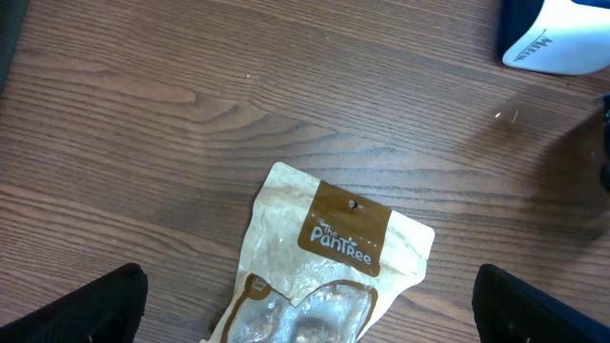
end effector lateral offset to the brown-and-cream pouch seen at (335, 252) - 1 in right
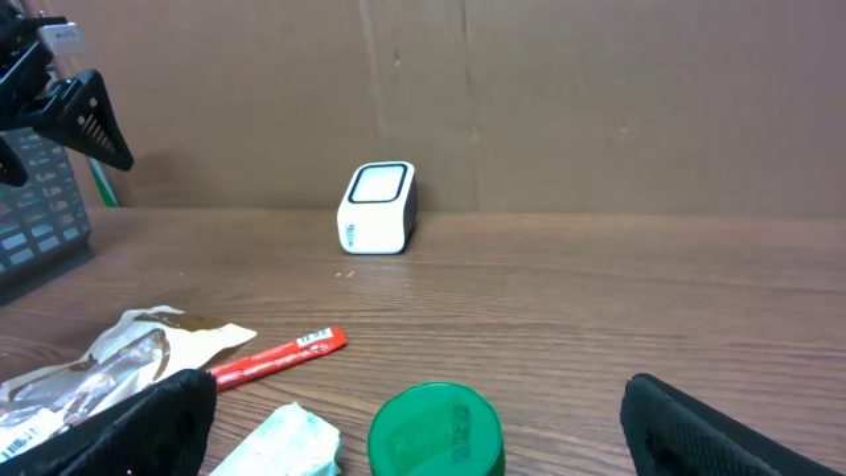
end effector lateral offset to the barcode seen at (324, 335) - 4 in left
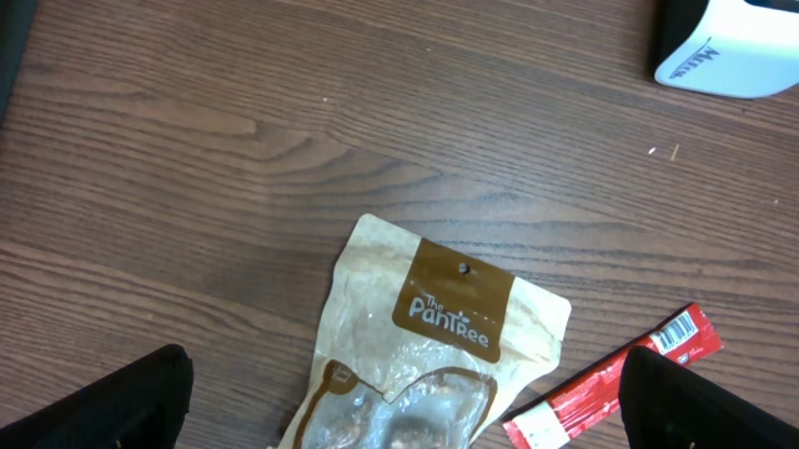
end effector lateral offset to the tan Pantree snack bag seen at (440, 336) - 1 in right
